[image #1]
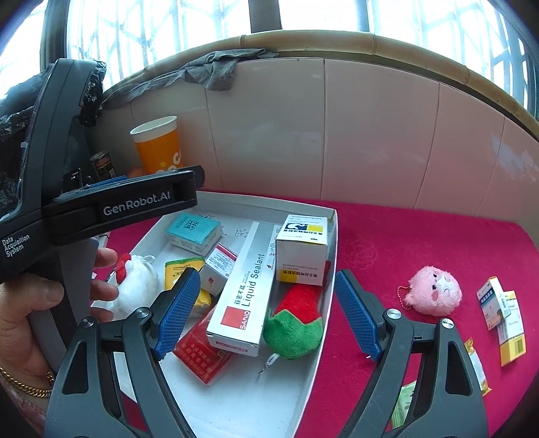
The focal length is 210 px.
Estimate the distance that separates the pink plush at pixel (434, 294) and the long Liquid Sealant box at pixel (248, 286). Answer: 20.5 centimeters
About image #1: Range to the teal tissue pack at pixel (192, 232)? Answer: 27.7 centimeters
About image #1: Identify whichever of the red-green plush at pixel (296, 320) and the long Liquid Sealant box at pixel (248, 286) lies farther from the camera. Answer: the long Liquid Sealant box
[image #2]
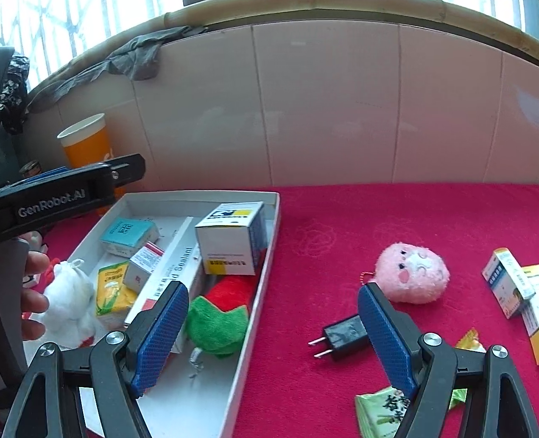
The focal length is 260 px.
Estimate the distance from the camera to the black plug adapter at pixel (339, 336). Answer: 18.7 centimeters
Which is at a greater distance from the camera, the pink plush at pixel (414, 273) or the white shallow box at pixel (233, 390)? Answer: the pink plush
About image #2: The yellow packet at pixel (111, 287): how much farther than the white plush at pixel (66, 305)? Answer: 6.4 centimeters
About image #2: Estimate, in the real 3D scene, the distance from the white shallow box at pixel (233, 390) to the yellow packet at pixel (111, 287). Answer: 17.1 centimeters
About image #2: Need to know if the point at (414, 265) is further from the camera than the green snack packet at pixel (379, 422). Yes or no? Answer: yes
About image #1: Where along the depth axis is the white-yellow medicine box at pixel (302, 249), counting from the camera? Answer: 19.5 centimeters
